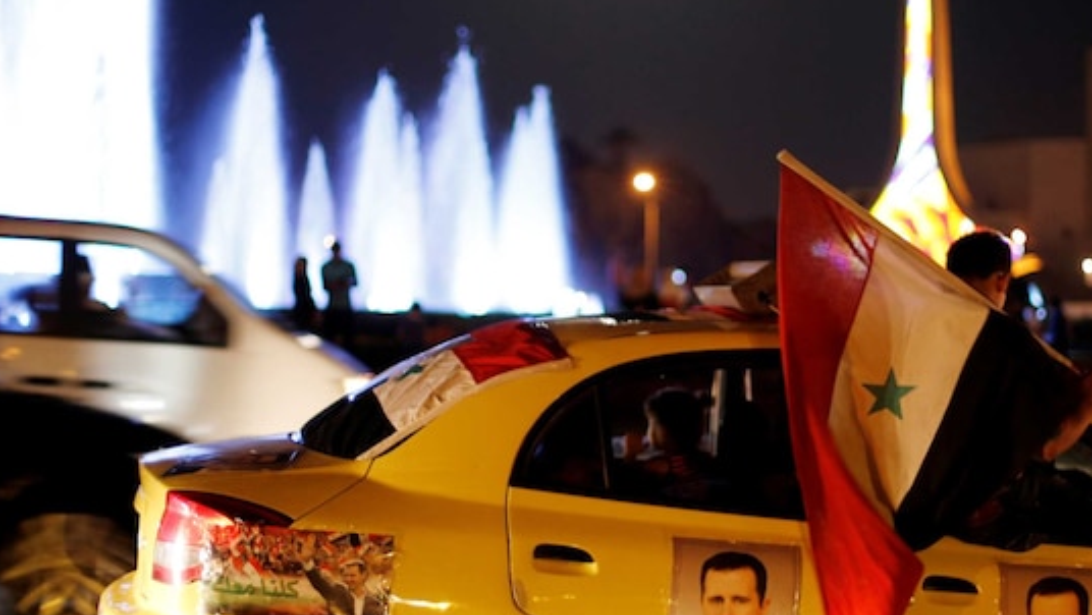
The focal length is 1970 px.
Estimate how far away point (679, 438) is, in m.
6.301
